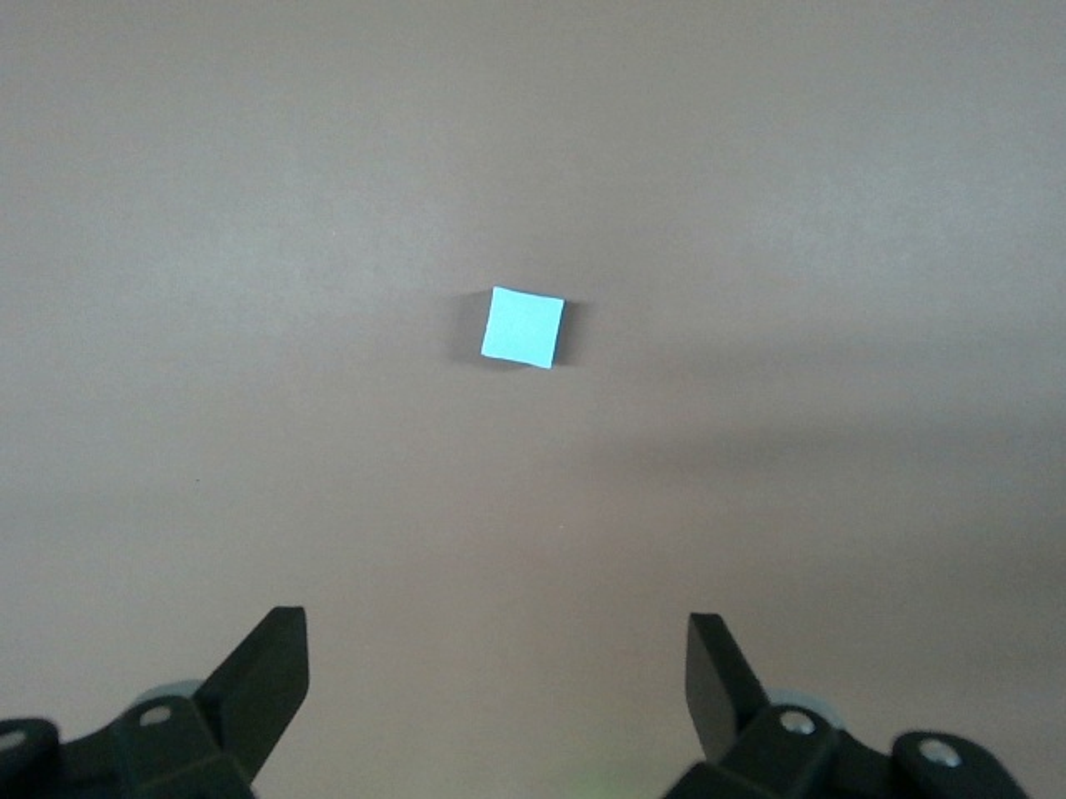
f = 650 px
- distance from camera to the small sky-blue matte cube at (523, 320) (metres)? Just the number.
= 0.543
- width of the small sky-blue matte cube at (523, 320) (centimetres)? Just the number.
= 5.9
